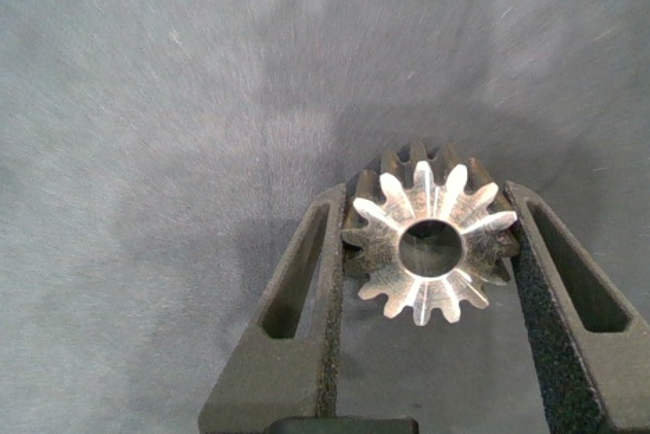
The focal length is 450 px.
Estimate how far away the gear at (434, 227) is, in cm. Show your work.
Real size ≈ 3.6 cm
Edges: (407, 306), (456, 164)
Apparent size = √((456 - 407)² + (306 - 164)²) = 150 px
Distance = focal length × real size / apparent size = 450 × 3.6 / 150 = 10.8 cm
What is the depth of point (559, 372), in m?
0.079
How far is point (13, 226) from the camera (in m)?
0.132
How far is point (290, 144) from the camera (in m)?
0.120
